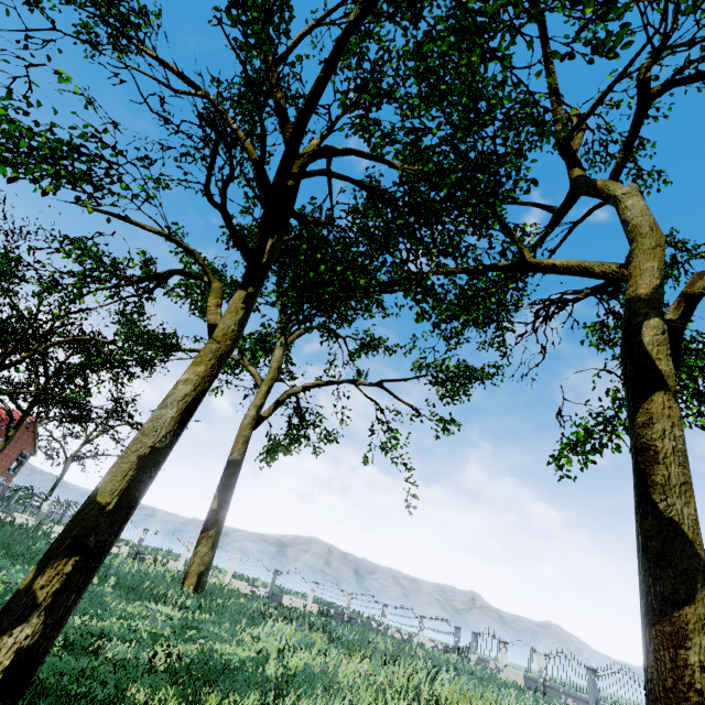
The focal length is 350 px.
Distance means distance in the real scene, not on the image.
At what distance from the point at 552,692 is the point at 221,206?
2889 cm

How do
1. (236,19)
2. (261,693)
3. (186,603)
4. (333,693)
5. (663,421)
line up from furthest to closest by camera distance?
1. (186,603)
2. (236,19)
3. (333,693)
4. (261,693)
5. (663,421)

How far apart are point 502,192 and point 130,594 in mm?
17941

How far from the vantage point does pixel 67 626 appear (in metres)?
7.56

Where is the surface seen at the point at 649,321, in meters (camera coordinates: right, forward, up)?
(5.74, 6.82, 0.61)

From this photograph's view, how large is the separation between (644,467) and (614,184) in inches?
328

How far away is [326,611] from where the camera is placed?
25.9m

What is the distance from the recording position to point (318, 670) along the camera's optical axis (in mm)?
9477

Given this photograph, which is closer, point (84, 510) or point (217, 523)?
point (84, 510)

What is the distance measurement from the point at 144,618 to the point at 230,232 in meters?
11.6

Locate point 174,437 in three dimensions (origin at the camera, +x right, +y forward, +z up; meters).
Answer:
(-3.27, 6.48, -1.57)

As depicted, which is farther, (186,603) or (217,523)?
(217,523)

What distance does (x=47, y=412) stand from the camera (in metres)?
49.4

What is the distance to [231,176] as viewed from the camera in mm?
8180

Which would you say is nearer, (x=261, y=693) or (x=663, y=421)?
(x=663, y=421)

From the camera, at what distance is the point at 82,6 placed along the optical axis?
9781 mm

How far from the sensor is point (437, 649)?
27125 millimetres

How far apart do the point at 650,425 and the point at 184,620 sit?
14.0m

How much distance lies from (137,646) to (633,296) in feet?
41.4

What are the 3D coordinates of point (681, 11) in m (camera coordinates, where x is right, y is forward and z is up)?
(9.12, 9.77, 9.45)

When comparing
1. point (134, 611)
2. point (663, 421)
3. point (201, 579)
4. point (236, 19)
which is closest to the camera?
point (663, 421)

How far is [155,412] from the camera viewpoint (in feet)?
21.7

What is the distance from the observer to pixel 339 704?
6988mm
